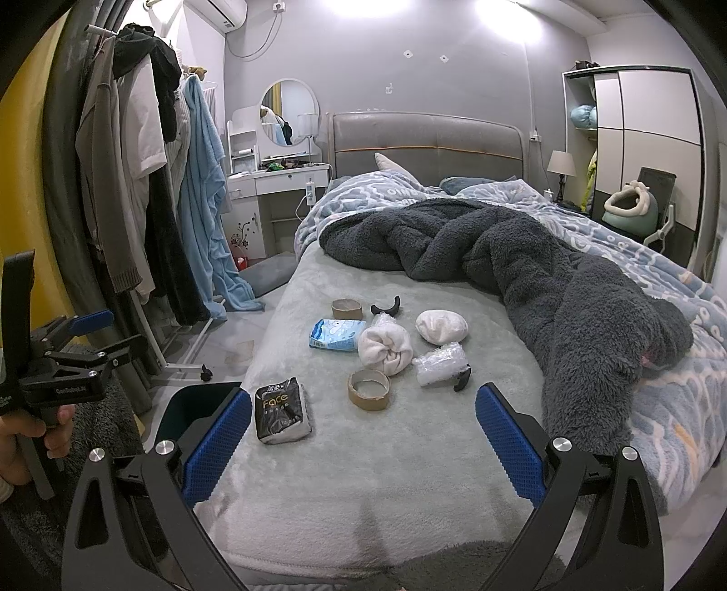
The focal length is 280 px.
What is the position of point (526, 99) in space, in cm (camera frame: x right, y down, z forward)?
(140.2, -176.1, 157.9)

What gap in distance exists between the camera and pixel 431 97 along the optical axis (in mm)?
1621

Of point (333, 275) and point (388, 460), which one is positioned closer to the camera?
point (388, 460)

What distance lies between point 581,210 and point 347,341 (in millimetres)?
2501

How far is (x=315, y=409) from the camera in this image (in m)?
0.283

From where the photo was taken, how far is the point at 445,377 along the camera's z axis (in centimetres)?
29.5

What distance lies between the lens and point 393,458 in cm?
22.4

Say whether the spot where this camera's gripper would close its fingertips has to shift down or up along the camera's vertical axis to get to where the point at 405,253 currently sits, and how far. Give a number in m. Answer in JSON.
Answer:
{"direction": "up", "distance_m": 0.147}

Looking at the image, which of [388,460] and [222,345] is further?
[222,345]

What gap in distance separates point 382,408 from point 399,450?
0.186ft

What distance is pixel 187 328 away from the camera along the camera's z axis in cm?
116.8

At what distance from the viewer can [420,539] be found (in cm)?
15.6

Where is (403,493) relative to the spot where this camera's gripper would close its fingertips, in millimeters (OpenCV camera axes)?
(33, 120, 62)

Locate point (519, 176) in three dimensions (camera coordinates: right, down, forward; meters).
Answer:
(1.222, -1.013, 1.763)

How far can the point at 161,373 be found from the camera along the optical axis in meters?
0.873

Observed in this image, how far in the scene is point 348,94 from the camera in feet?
5.256

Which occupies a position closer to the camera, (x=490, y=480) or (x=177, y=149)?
(x=490, y=480)

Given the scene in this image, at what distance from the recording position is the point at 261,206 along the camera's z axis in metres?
1.710

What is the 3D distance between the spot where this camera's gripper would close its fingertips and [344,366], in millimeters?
222

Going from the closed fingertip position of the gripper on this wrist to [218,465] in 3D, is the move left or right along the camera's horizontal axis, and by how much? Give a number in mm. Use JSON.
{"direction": "left", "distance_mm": 51}

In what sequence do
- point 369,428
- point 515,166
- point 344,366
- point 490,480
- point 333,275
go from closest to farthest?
point 490,480 < point 369,428 < point 344,366 < point 333,275 < point 515,166

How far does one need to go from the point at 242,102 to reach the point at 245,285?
4.706 ft

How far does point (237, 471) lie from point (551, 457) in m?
0.259

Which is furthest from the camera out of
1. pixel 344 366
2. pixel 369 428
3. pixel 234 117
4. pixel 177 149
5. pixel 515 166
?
pixel 515 166

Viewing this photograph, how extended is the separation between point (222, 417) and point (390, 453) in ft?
0.621

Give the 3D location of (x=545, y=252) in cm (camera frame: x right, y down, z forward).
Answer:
(31.8, -9.1, 40.3)

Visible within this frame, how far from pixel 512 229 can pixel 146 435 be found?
1.171m
